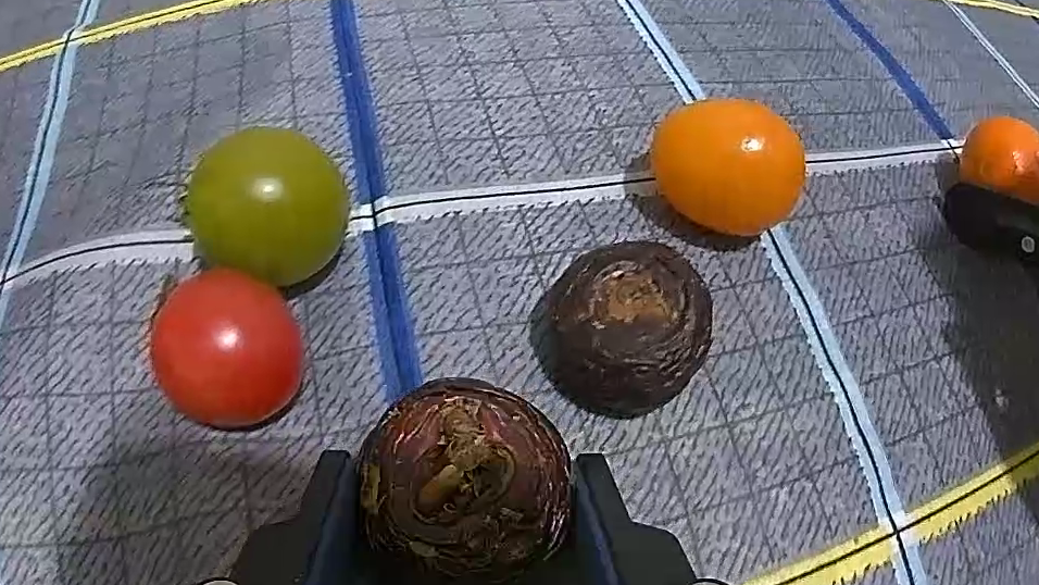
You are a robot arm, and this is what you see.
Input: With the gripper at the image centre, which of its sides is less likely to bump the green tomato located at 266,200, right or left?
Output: right
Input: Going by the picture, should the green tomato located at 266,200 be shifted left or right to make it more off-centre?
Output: left
